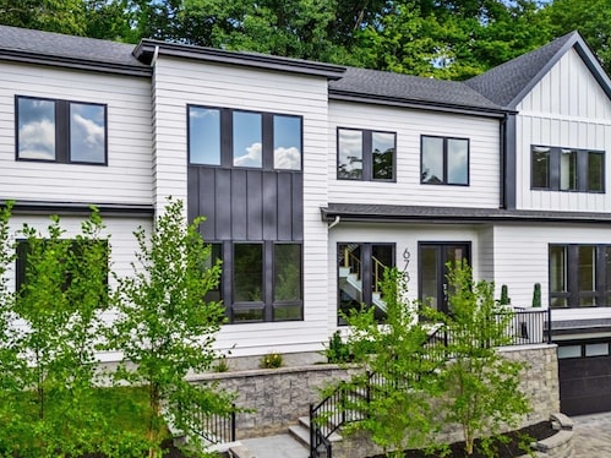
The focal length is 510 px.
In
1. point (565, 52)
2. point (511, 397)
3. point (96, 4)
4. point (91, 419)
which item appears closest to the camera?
point (91, 419)

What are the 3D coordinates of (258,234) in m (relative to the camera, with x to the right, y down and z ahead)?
(-1.15, 0.14, 12.57)

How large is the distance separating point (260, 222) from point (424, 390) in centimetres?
550

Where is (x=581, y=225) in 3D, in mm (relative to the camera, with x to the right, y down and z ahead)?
(8606, -87, 15842)

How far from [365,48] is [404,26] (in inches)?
90.9

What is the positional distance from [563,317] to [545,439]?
5004 millimetres

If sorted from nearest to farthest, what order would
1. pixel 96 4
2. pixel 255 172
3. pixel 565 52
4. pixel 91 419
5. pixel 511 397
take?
pixel 91 419
pixel 511 397
pixel 255 172
pixel 565 52
pixel 96 4

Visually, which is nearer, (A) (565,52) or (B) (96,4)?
(A) (565,52)

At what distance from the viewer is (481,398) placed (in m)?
10.6

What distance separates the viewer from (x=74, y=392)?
6772 mm

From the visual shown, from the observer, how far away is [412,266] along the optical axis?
1470cm

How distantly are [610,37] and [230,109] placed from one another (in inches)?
1049

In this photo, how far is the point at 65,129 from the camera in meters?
11.9

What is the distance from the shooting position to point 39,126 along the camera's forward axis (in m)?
11.8

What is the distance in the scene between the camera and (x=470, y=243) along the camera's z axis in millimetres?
15330

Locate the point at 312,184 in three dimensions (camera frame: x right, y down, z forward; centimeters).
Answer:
(19, -114, 1317)

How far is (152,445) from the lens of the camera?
779cm

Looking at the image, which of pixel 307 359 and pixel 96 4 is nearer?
pixel 307 359

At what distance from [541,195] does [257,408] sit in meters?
11.5

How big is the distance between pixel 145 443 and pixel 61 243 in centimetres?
319

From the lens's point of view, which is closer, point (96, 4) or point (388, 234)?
point (388, 234)

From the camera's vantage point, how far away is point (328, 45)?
25.6m

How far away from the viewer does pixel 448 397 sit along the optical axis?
11.4m
